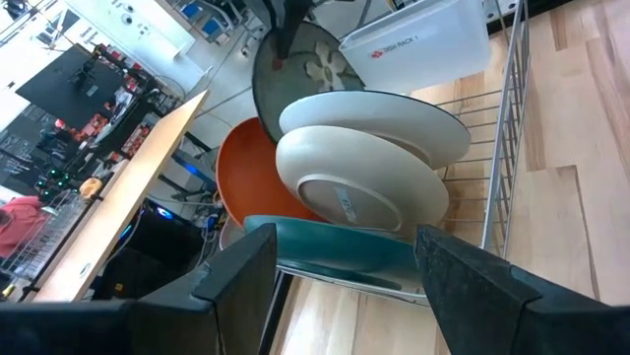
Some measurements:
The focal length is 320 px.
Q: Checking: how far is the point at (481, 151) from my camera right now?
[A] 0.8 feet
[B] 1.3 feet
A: B
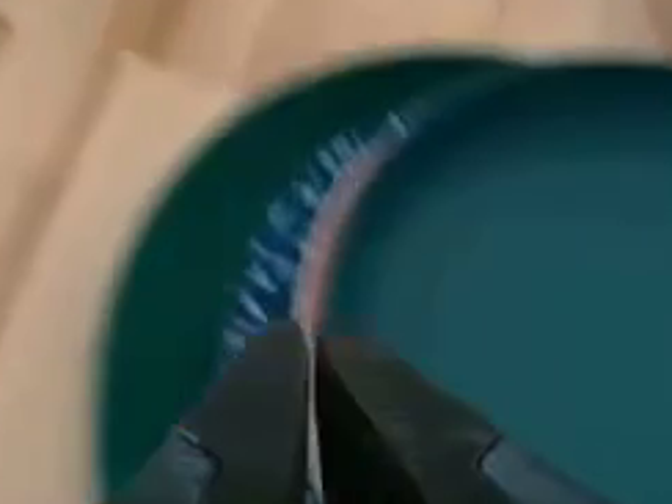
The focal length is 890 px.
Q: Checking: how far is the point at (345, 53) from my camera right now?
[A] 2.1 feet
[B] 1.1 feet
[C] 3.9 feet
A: B
